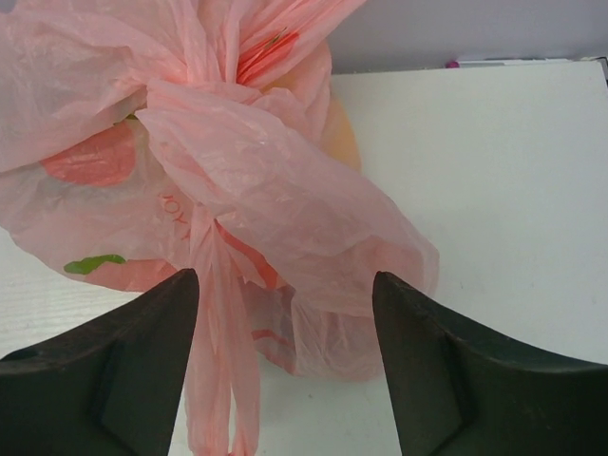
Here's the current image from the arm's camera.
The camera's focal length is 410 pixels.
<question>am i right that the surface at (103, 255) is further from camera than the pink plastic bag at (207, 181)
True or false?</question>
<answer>True</answer>
